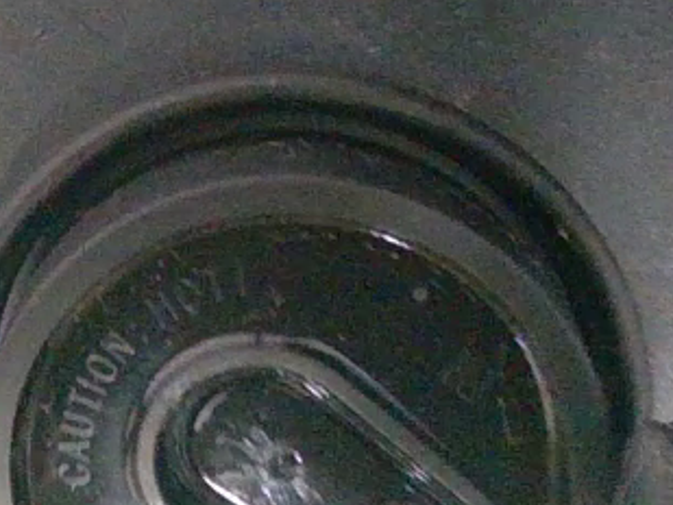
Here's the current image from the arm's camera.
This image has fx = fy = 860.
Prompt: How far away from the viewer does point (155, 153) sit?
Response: 9.9 cm.

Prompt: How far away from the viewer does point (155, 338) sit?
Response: 9.1 cm.

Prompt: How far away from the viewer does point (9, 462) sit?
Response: 9.3 cm.

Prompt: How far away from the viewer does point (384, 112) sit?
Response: 10.3 cm.

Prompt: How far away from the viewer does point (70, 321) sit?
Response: 9.0 cm.

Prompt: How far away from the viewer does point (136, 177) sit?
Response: 9.6 cm.

